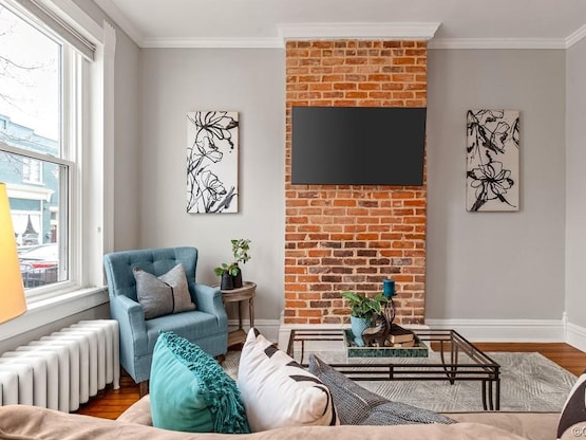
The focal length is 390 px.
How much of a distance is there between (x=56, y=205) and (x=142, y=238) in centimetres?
100

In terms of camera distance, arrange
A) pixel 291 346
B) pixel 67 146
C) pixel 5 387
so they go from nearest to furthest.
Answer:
pixel 5 387 → pixel 291 346 → pixel 67 146

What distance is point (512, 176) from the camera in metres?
3.52

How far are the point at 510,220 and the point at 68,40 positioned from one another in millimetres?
3839

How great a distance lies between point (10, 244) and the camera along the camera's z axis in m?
1.05

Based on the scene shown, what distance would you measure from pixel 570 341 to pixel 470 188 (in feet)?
5.36

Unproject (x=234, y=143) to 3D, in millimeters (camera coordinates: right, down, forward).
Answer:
(-530, -701, 3584)

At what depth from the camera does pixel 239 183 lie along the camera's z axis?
362 centimetres

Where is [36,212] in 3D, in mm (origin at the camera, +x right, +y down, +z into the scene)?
(-1642, -51, 2532)

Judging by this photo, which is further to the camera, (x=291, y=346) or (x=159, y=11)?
(x=159, y=11)

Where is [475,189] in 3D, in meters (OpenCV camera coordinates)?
(1.67, -0.28, 3.54)

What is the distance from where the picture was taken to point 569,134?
3.50 meters

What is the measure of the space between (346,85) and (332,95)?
0.16 m

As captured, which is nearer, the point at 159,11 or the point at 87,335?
the point at 87,335

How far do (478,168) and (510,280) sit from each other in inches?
42.4

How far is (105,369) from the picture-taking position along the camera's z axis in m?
2.48

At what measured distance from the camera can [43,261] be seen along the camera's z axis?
2.60m

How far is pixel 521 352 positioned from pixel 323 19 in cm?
322

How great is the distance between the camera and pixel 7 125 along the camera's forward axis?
228 centimetres

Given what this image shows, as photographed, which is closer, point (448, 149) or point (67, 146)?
point (67, 146)

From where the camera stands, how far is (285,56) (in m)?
3.53

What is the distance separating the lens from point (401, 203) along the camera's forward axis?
11.2ft

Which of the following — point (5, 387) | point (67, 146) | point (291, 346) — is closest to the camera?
point (5, 387)
